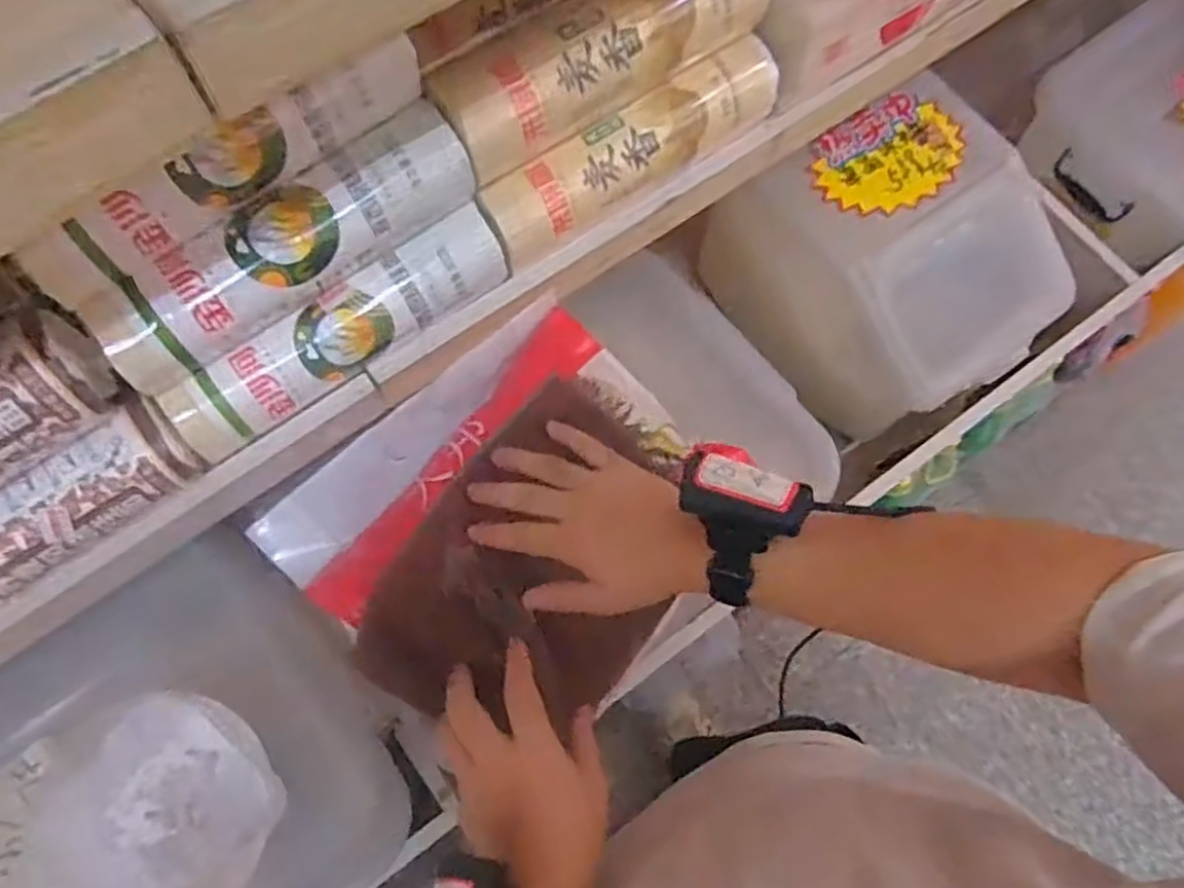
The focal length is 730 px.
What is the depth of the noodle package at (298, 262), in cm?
43.9
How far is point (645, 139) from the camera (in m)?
0.494
